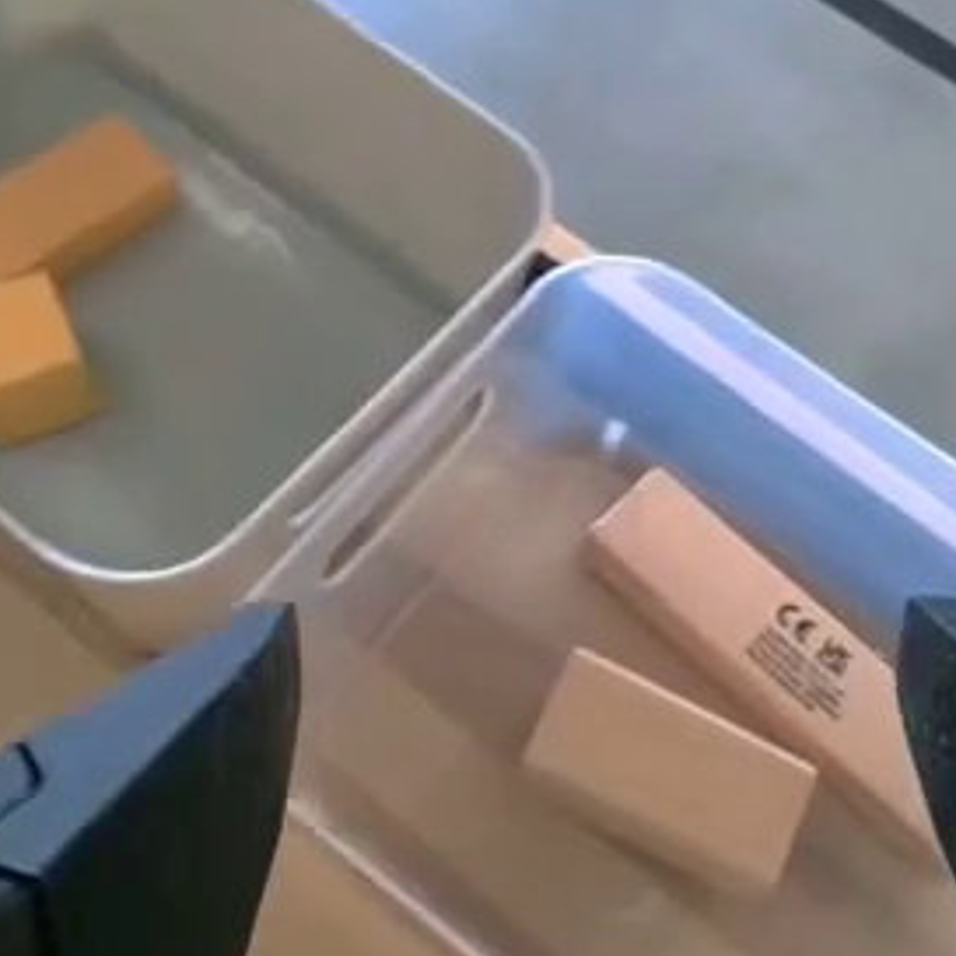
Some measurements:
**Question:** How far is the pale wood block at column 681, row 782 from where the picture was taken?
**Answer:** 25.3 cm

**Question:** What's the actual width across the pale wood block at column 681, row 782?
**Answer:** 3.4 cm

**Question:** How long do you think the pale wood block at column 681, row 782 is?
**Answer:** 6.1 cm

